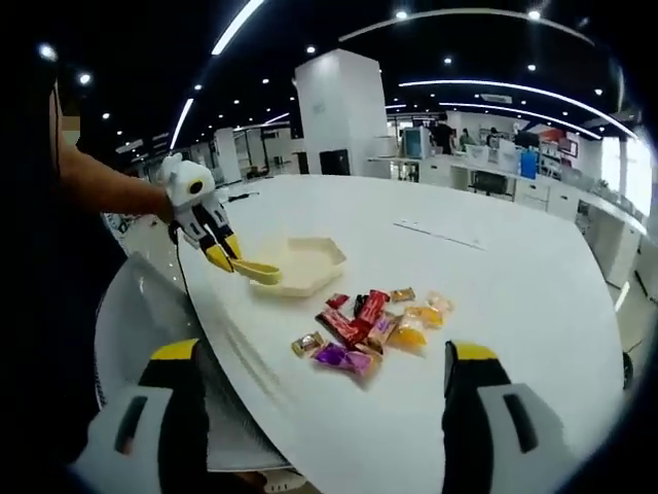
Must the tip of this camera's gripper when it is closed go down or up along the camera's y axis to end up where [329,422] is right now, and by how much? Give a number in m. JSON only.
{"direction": "down", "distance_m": 0.140}

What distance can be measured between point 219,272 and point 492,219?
0.891m

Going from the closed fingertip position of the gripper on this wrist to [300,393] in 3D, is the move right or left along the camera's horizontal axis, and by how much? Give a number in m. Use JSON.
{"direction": "left", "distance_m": 0.042}

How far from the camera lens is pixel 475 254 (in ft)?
1.426

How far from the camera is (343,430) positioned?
175 mm

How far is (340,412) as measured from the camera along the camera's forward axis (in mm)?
198

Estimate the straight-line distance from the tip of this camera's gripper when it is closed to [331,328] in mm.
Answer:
201

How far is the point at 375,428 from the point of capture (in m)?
0.171

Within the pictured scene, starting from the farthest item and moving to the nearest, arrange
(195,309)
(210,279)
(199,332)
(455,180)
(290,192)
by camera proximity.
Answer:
(455,180)
(290,192)
(210,279)
(195,309)
(199,332)

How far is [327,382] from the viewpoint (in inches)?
9.34

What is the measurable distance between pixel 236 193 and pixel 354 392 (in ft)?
5.141

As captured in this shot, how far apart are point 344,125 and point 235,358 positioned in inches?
125.17

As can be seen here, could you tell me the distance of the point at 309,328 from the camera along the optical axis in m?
0.326

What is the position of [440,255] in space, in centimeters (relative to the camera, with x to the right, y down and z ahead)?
(27.0, 1.6, 45.8)

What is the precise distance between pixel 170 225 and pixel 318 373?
1.055ft

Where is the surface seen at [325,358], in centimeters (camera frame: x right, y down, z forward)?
(0.0, 14.3, 25.8)

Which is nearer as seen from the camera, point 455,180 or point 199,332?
point 199,332

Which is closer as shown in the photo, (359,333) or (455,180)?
(359,333)

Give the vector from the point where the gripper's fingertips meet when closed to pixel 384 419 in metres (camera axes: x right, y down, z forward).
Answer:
(0.054, 0.135, 0.052)

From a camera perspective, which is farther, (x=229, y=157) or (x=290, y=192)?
(x=229, y=157)

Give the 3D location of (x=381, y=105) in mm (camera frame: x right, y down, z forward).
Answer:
(961, -2449, 3015)

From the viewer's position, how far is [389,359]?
10.03 inches

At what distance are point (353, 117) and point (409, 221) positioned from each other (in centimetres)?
275.1

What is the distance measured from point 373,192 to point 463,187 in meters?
2.235

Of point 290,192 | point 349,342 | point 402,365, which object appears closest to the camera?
point 402,365

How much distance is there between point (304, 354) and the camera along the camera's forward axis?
28.1 centimetres

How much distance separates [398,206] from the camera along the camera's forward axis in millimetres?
787
